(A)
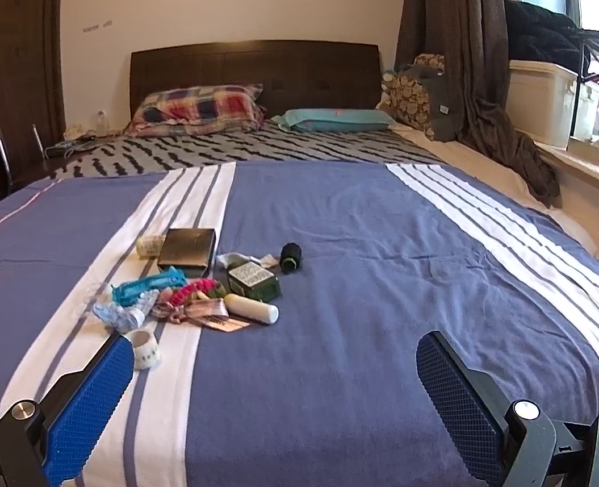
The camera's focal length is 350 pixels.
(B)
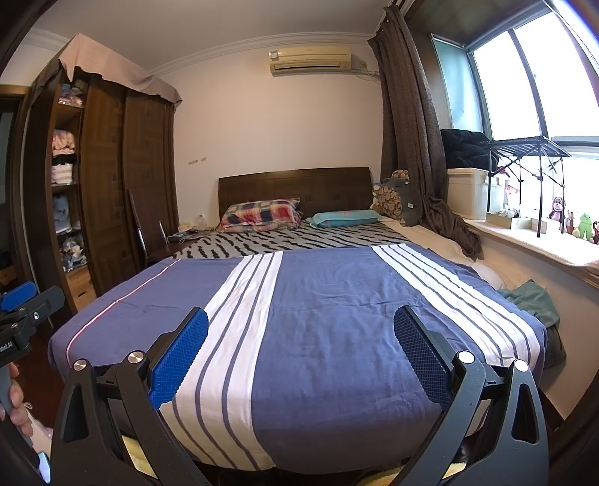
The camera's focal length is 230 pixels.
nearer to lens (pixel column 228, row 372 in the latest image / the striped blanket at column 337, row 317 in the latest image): Pixel column 228, row 372 in the latest image
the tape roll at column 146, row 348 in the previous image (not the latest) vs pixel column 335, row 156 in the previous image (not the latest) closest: The tape roll at column 146, row 348 in the previous image (not the latest)
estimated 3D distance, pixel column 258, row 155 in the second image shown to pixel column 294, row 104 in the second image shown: 64.0 cm
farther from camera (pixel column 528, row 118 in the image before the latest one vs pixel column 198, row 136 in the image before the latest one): Pixel column 198, row 136 in the image before the latest one
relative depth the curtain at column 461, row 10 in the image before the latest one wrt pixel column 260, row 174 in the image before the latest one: 26.5 cm
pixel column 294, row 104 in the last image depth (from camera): 198.1 cm
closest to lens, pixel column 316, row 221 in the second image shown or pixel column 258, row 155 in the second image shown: Pixel column 316, row 221 in the second image shown
